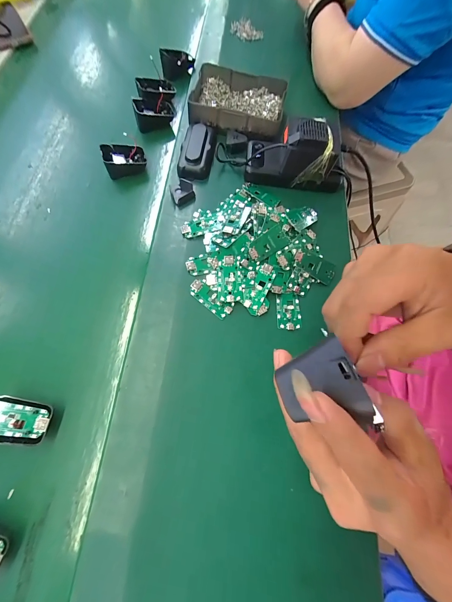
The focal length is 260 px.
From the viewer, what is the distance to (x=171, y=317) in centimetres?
33.3

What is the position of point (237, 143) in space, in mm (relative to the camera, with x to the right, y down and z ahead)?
(17, -270, 441)

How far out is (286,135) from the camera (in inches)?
15.36

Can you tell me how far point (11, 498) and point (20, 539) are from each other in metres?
0.039

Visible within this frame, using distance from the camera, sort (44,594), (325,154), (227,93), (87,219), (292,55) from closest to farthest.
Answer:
(44,594)
(325,154)
(87,219)
(227,93)
(292,55)

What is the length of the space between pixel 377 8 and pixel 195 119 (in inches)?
13.94

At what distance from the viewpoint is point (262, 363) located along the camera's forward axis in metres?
0.330

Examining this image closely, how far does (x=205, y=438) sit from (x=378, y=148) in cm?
72.8

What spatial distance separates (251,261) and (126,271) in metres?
0.265

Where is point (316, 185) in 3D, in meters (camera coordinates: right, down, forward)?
(0.144, -0.187, 0.427)

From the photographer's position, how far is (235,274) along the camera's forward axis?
353 millimetres

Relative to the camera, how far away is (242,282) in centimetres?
35.0

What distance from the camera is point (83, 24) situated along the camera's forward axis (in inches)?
29.37

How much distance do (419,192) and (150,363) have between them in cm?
156.4

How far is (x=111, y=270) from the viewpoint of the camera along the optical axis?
0.479 m

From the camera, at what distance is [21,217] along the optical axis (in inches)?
15.25

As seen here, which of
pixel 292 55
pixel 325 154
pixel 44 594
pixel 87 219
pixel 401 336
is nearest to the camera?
pixel 401 336

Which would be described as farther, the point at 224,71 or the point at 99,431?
the point at 224,71

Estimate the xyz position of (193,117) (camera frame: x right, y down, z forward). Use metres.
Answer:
(-0.059, -0.315, 0.437)

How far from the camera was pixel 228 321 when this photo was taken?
342 mm

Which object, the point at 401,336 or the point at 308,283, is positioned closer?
the point at 401,336

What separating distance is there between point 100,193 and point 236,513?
1.563 ft

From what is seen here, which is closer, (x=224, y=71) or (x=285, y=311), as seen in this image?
(x=285, y=311)
